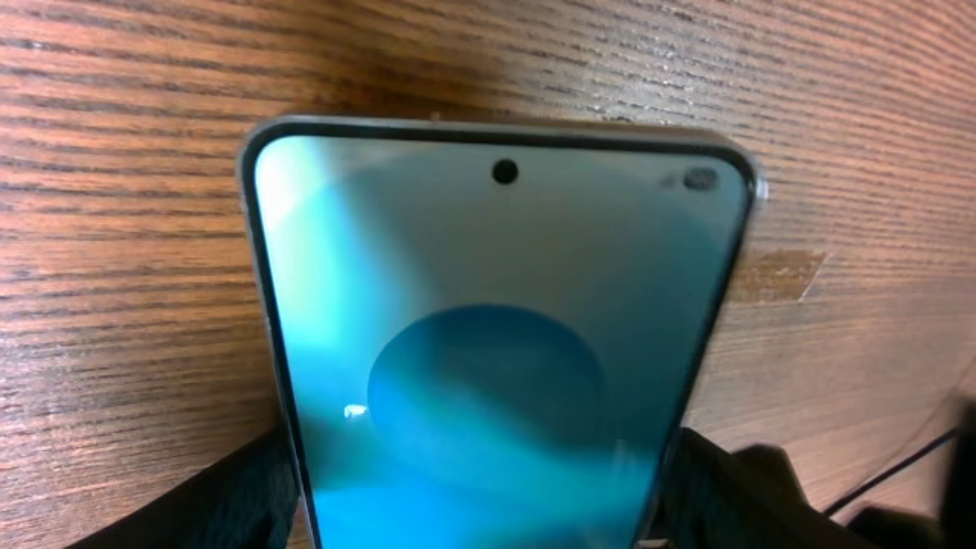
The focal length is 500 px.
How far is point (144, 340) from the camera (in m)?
0.08
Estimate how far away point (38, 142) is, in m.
0.06
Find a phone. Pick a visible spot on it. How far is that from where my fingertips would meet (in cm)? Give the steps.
Where the fingertips would meet: at (484, 451), depth ≈ 9.5 cm
Phone: at (496, 258), depth ≈ 6.6 cm
Forward = object depth - fingertip depth = 6.6 - 9.5 = -2.9 cm
Right of the fingertips ≈ 0.2 cm
Down from the fingertips ≈ -3.6 cm
Distance = √(forward² + right² + down²) = √((-2.9)² + 0.2² + (-3.6)²) = 4.6 cm
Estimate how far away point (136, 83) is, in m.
0.06
